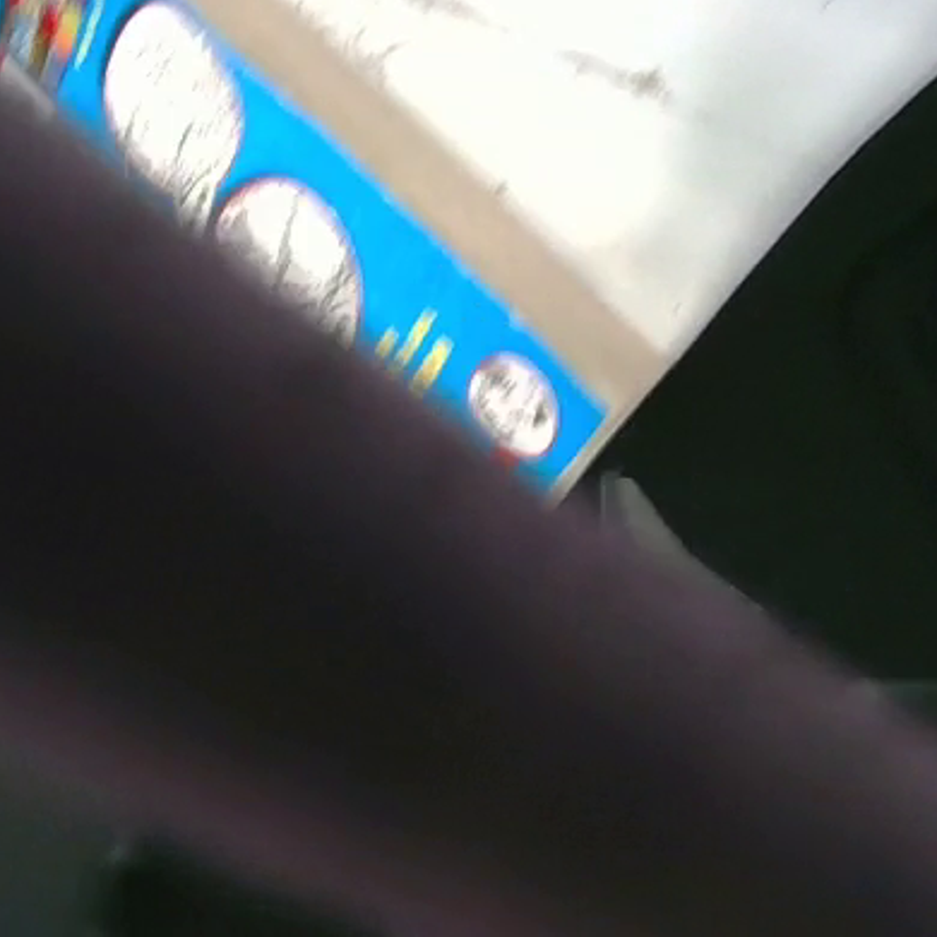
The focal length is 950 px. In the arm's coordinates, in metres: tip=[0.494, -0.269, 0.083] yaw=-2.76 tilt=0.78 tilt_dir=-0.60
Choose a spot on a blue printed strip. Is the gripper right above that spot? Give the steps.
Blue printed strip: at (251, 217)
Where the gripper would land: (692, 381)
Offset right in the picture ≈ -0.099 m
Offset up in the picture ≈ 0.034 m
Picture right, in the arm's axes = (cos(yaw), sin(yaw)) = (cos(-2.76), sin(-2.76)) = (-0.928, -0.372)
Picture up, in the arm's axes = (-sin(yaw), cos(yaw)) = (0.372, -0.928)
Move = offset right · picture right + offset up · picture up = -0.099 · (-0.928, -0.372) + 0.034 · (0.372, -0.928) = (0.105, 0.005) m
New position = tip + move = (0.494, -0.269) + (0.105, 0.005) = (0.599, -0.264) m
Length of the move = √(0.105² + 0.005²) = 0.105 m
Lined up (within 0.02 m)? 0.105 ≥ 0.02, so no
